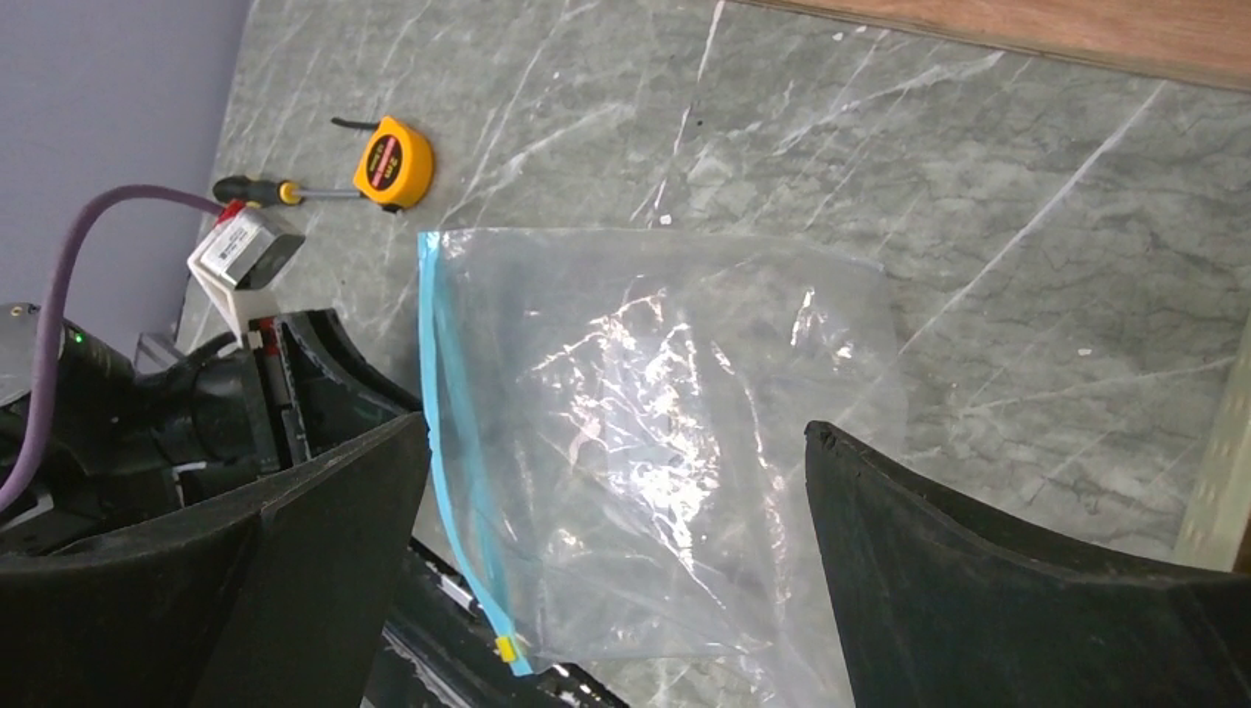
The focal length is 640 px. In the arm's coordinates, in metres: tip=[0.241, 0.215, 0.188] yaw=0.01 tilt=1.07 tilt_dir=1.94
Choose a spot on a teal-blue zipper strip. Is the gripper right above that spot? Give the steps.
Teal-blue zipper strip: pixel (431, 313)
Going straight down, the gripper lands at: (833, 420)
Gap right in the picture ≈ -0.229 m
Gap up in the picture ≈ 0.063 m
Picture right, in the arm's axes = (cos(yaw), sin(yaw)) = (cos(0.01), sin(0.01)) = (1.000, 0.010)
Picture up, in the arm's axes = (-sin(yaw), cos(yaw)) = (-0.010, 1.000)
Move = gap right * picture right + gap up * picture up = -0.229 * (1.000, 0.010) + 0.063 * (-0.010, 1.000) = (-0.230, 0.061) m
New position = tip + move = (0.241, 0.215) + (-0.230, 0.061) = (0.011, 0.276) m
Length of the move = sqrt((-0.230)^2 + 0.061^2) = 0.238 m
Lined up (within 0.02 m)? 0.238 >= 0.02, so no
